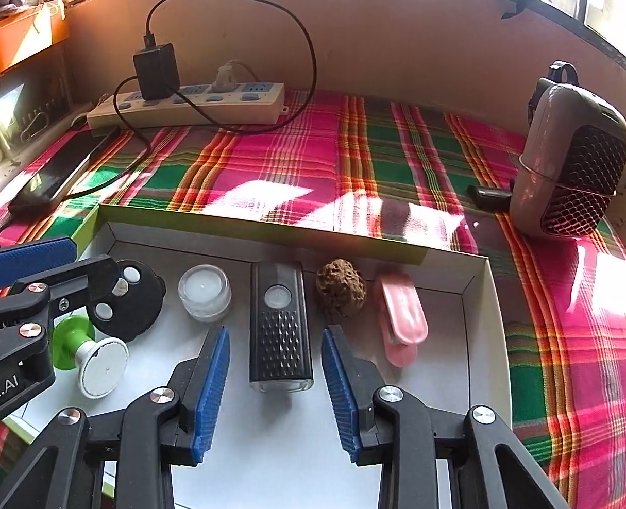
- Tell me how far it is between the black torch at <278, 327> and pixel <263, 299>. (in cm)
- 1.7 cm
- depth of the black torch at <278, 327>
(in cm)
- 13.9 cm
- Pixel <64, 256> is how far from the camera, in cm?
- 12.5 cm
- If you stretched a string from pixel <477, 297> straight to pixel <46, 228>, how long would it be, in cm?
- 32.6 cm
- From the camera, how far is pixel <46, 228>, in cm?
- 20.1 cm
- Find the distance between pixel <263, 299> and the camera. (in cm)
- 14.8 cm
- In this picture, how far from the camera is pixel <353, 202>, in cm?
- 23.3 cm
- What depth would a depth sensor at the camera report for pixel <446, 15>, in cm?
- 28.9 cm
